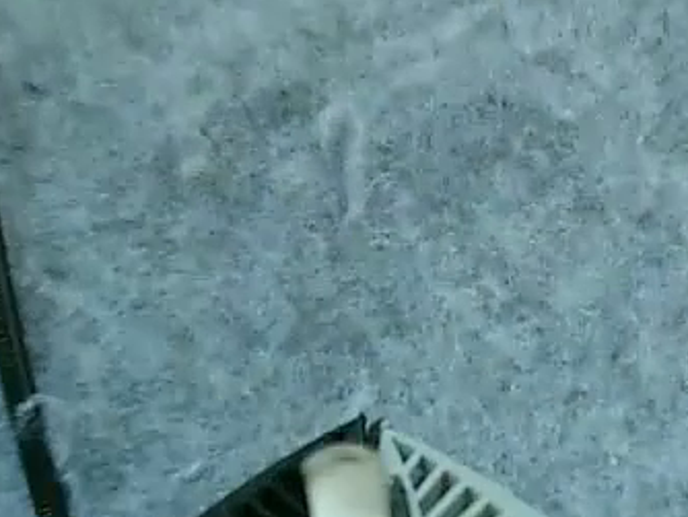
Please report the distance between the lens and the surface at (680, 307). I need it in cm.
About 16.1 centimetres.
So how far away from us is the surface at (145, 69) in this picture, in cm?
About 17.4 centimetres.
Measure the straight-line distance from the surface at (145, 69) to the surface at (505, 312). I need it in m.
About 0.078 metres.
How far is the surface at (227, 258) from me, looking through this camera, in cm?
About 16.9 centimetres.
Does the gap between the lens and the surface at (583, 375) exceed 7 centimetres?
Yep.
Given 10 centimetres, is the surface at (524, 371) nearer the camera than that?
Nope.
